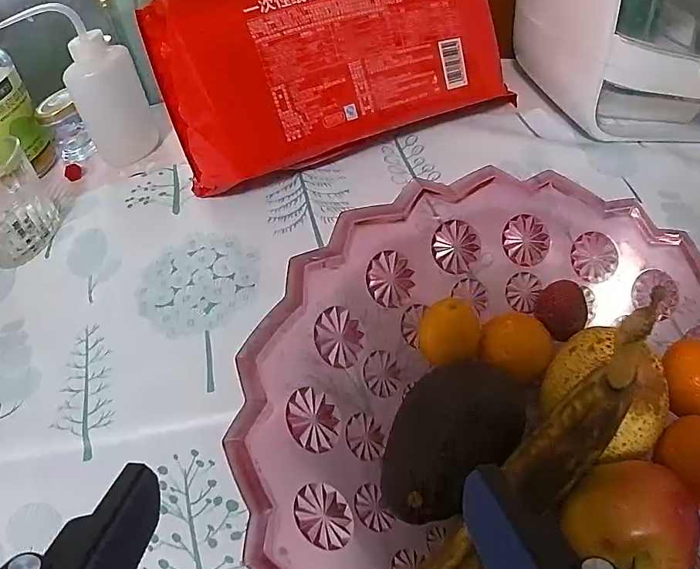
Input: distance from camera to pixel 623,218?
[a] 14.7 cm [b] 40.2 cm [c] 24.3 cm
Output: [c]
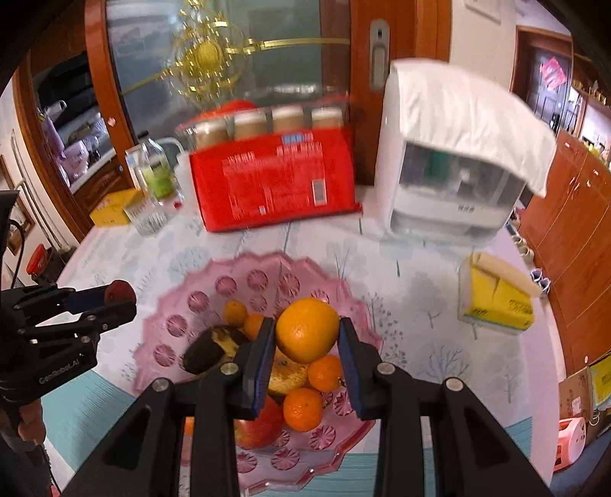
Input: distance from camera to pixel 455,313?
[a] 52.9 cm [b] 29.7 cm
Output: [b]
